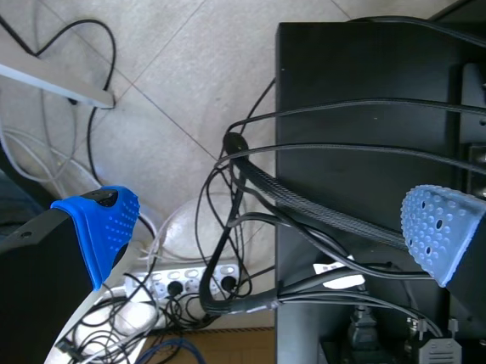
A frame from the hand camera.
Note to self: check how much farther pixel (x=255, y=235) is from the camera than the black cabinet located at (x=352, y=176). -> 20.5 inches
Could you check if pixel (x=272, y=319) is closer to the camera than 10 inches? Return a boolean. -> false
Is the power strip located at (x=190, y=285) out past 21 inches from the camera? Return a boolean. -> true
